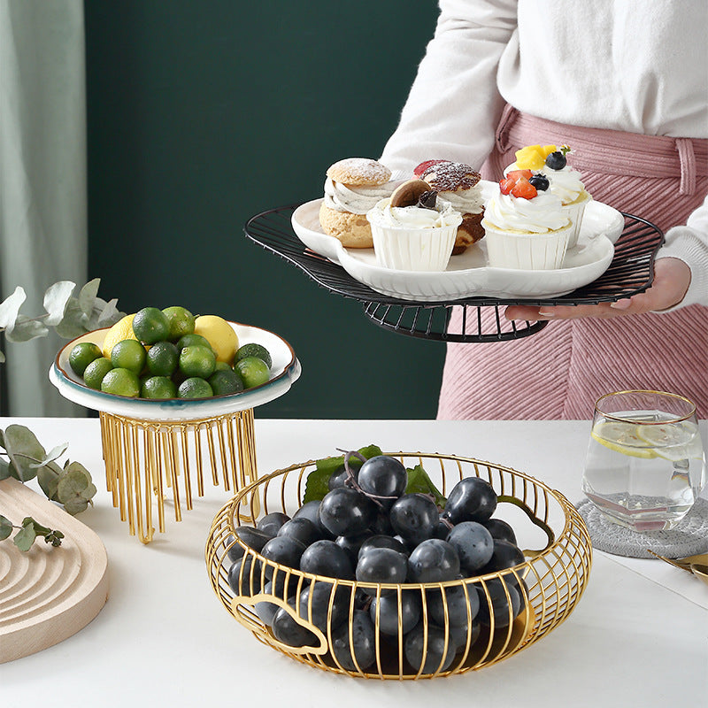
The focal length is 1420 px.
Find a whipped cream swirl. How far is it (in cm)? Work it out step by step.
Position in the image: (414, 216)
Edges: (366, 215), (461, 216)
Apparent size = √((461 − 366)² + (216 − 215)²) = 95 px
Physical size ≈ 7.3 cm
Depth = focal length × physical size / apparent size = 1420 × 7.3 / 95 = 109.1 cm
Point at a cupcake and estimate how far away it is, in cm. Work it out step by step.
Position in the image: (557, 180)
Edges: (533, 145), (581, 223)
Apparent size = √((581 − 533)² + (223 − 145)²) = 92 px
Physical size ≈ 7.4 cm
Depth = focal length × physical size / apparent size = 1420 × 7.4 / 92 = 114.2 cm
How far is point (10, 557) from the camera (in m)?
0.99
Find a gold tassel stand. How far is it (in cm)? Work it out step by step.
Position in the image: (174, 463)
Edges: (105, 480), (254, 443)
Apparent size = √((254 − 105)² + (480 − 443)²) = 154 px
Physical size ≈ 11.5 cm
Depth = focal length × physical size / apparent size = 1420 × 11.5 / 154 = 106.0 cm
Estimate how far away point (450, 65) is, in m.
1.38
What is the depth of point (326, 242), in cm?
111.3
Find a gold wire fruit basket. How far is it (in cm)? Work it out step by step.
Position in the image: (444, 630)
Edges: (213, 588), (588, 574)
Apparent size = √((588 − 213)² + (588 − 574)²) = 375 px
Physical size ≈ 23.5 cm
Depth = focal length × physical size / apparent size = 1420 × 23.5 / 375 = 89.0 cm
